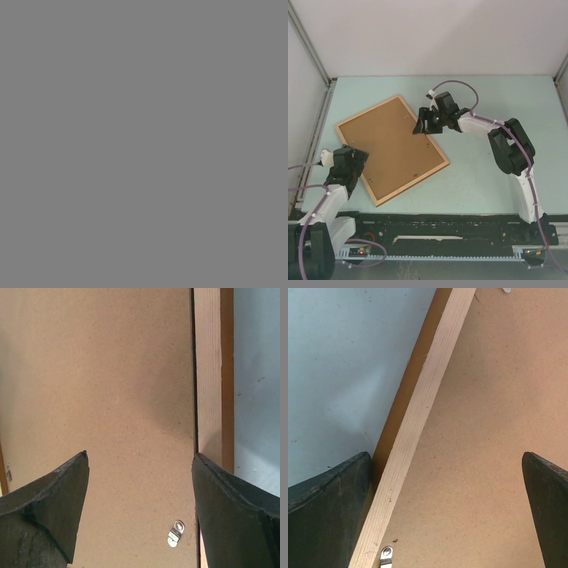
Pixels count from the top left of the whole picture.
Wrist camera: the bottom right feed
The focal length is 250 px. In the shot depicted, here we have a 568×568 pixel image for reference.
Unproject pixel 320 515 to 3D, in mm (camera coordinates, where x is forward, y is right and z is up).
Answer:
(92, -38, -31)

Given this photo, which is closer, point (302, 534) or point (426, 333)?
point (302, 534)

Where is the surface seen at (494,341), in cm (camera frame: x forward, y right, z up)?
(17.5, 4.7, 6.2)

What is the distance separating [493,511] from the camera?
213 millimetres

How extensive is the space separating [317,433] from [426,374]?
68 mm

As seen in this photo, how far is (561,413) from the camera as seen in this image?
0.237m

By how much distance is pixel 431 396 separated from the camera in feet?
0.505

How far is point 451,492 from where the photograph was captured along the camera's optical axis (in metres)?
0.184

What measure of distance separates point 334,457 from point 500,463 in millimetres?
130

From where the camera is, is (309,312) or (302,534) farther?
(309,312)

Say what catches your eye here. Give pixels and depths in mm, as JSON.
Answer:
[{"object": "light wooden rail", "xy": [425, 398], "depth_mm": 152}, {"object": "board", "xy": [541, 376], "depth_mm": 210}]

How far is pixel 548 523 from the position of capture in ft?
0.347

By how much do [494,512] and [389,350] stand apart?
6.27 inches

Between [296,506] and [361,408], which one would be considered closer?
[296,506]

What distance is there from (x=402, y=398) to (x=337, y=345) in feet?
0.143

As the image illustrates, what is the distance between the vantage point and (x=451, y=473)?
180 millimetres

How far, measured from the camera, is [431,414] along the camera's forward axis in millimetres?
162

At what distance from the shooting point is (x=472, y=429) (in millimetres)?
182
